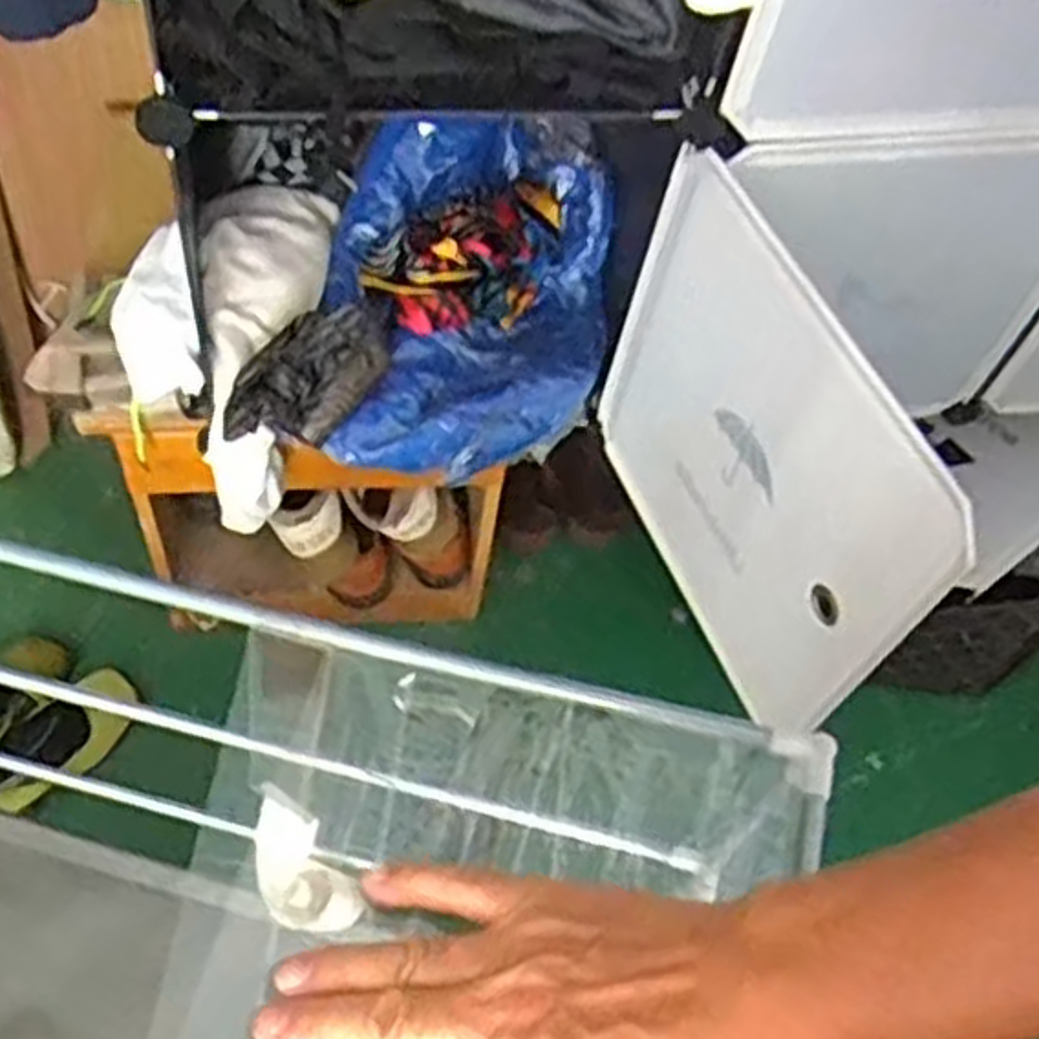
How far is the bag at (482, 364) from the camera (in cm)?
103.6
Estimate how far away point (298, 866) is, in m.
0.81
